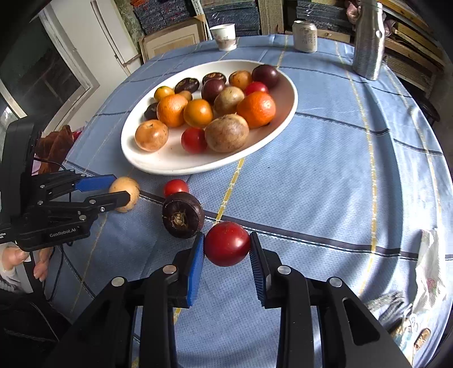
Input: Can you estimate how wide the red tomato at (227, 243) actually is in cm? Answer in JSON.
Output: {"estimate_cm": 3.0}
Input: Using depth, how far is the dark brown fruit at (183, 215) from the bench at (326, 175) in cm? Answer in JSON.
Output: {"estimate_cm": 14.7}
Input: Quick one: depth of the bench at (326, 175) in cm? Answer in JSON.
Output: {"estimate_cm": 16.1}
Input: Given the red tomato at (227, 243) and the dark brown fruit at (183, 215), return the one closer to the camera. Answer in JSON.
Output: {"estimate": "red tomato"}
